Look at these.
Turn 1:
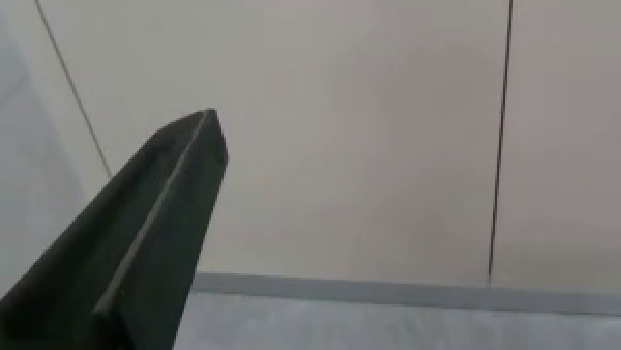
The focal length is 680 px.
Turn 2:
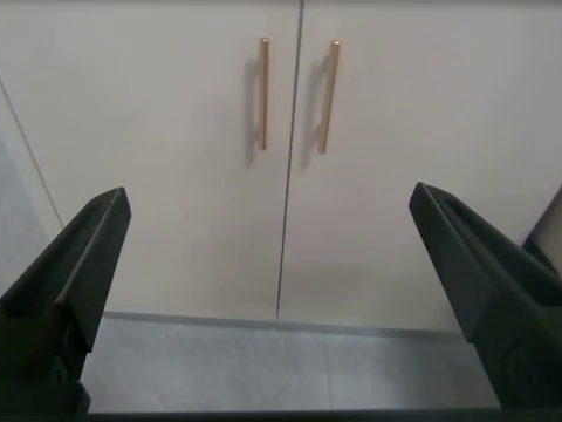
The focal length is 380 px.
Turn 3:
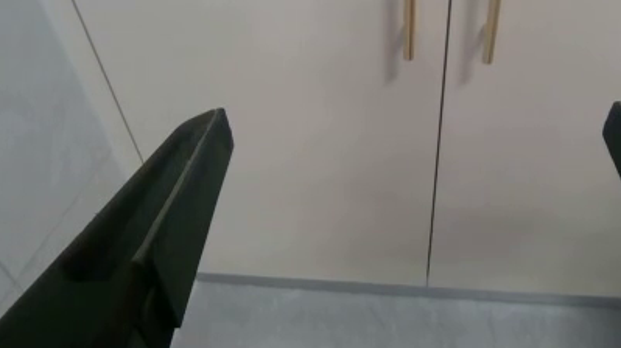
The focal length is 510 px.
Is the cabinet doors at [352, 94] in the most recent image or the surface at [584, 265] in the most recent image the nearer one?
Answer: The cabinet doors at [352, 94] in the most recent image
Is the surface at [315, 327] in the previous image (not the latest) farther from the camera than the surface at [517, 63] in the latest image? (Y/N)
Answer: Y
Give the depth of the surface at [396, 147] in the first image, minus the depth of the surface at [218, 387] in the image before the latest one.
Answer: -0.184 m
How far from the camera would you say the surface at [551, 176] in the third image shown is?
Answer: 0.582 m
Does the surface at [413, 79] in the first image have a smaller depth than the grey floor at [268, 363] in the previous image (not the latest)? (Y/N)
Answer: Y
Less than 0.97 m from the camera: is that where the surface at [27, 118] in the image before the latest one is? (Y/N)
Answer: Y
